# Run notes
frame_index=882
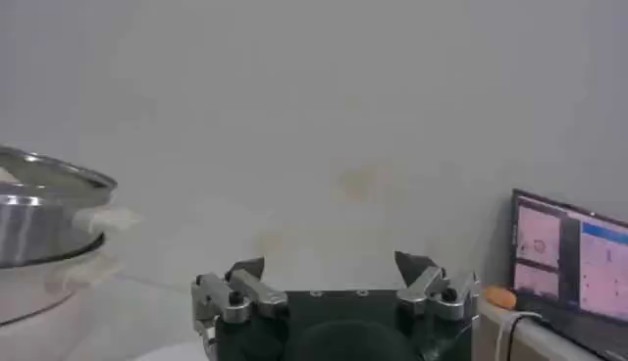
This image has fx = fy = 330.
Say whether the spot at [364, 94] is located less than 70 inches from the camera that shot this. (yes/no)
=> yes
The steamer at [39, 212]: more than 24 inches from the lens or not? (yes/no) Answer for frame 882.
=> no
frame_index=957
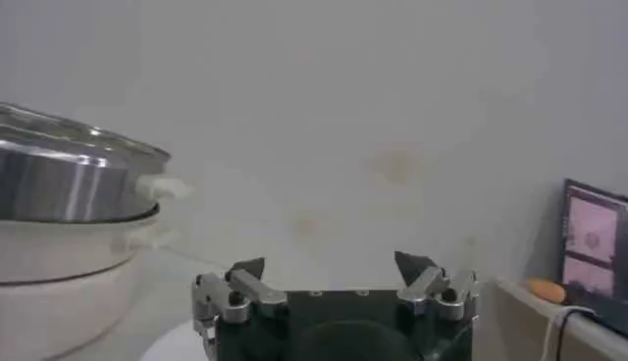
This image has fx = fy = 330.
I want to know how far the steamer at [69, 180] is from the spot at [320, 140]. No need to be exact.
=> 20 inches
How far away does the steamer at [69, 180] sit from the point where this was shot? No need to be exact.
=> 11 inches
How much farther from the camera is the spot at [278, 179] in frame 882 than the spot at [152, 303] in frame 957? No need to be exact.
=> 9 inches
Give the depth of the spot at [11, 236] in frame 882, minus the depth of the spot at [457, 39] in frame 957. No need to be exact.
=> -17 inches
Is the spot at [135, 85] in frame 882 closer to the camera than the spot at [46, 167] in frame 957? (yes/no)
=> no
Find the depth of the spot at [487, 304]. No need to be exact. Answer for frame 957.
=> 29 inches
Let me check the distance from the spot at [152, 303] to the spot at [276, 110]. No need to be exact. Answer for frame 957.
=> 17 inches
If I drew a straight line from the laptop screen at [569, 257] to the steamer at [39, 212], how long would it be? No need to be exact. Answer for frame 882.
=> 37 inches
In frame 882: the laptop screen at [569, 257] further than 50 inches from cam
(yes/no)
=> no
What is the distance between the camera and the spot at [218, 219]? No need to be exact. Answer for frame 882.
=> 28 inches
